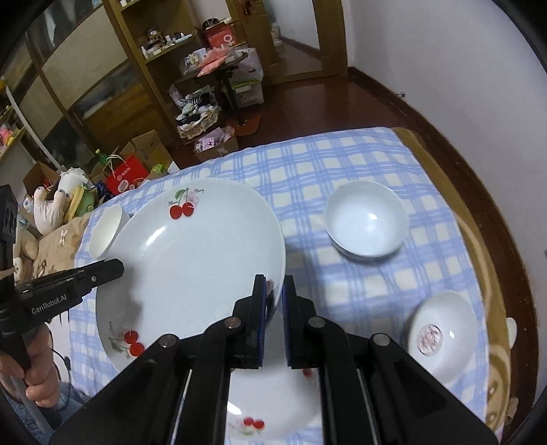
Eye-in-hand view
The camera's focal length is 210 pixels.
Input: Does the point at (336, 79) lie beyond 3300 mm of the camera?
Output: No
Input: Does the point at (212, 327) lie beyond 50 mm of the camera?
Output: Yes
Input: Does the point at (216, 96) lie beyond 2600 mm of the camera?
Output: No
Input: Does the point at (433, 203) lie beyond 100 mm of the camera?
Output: Yes
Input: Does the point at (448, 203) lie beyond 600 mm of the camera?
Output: No
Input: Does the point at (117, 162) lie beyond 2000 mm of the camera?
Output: No
